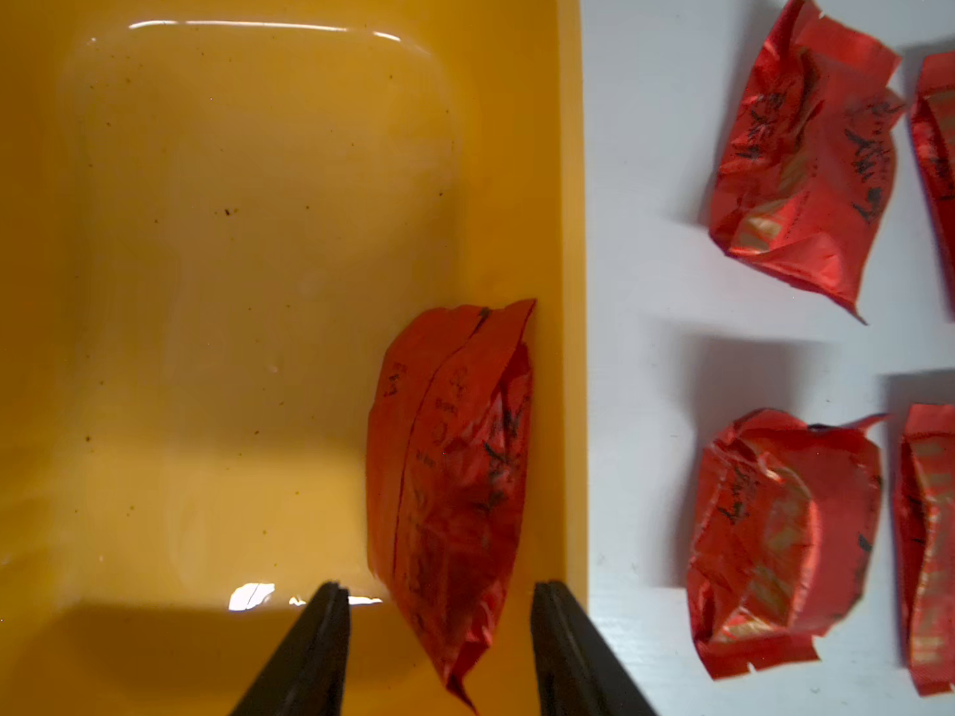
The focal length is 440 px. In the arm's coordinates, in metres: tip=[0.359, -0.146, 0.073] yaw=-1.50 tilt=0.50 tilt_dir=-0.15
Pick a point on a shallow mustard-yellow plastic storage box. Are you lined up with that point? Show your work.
Shallow mustard-yellow plastic storage box: at (166, 181)
Going straight down, the gripper lands at: (441, 583)
Gap right in the picture ≈ -0.087 m
Gap up in the picture ≈ 0.105 m
Picture right, in the arm's axes = (cos(yaw), sin(yaw)) = (cos(-1.50), sin(-1.50)) = (0.071, -0.997)
Picture up, in the arm's axes = (-sin(yaw), cos(yaw)) = (0.997, 0.071)
Move = gap right × picture right + gap up × picture up = -0.087 × (0.071, -0.997) + 0.105 × (0.997, 0.071) = (0.099, 0.094) m
Target = tip + move = (0.359, -0.146) + (0.099, 0.094) = (0.458, -0.052) m
Distance to move = √(0.099² + 0.094²) = 0.137 m
Lined up (within 0.02 m)? 0.137 ≥ 0.02, so no
